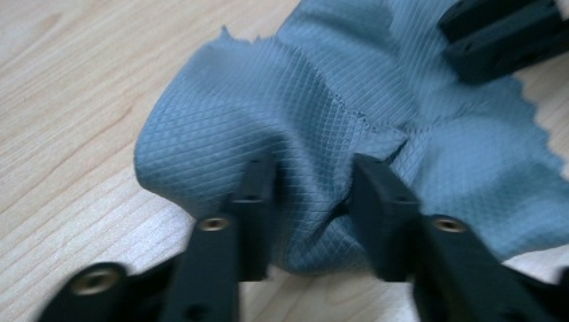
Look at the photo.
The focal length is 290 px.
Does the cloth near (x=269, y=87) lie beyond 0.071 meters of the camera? yes
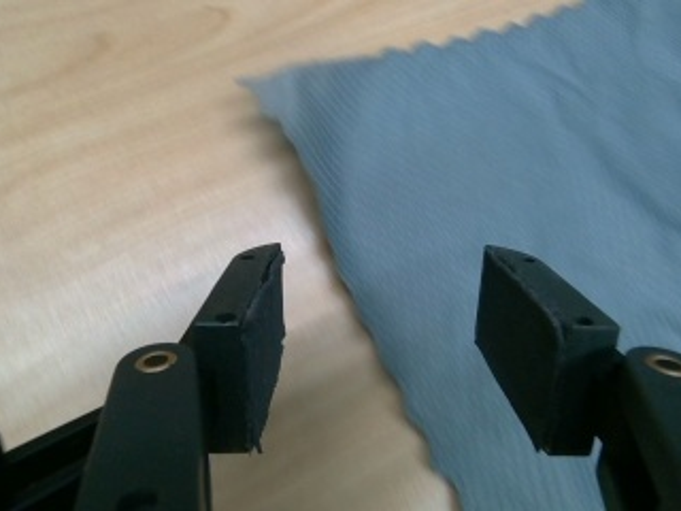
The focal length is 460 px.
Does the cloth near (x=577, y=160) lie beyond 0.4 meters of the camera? no
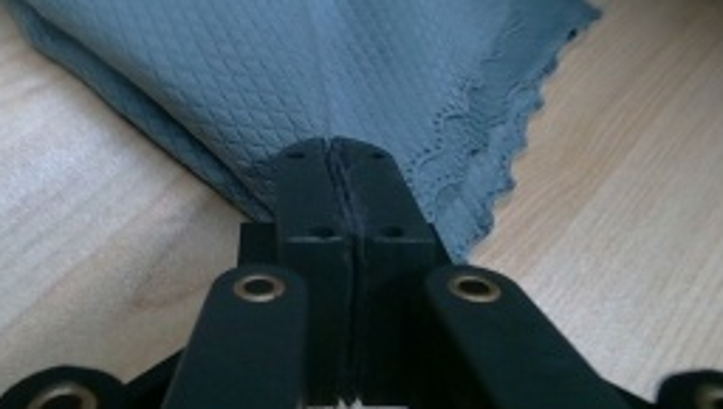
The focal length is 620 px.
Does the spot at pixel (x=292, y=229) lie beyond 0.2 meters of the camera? no
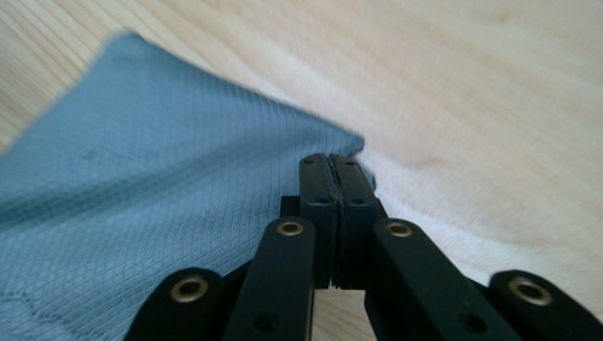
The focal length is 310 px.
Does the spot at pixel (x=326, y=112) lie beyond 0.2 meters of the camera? no
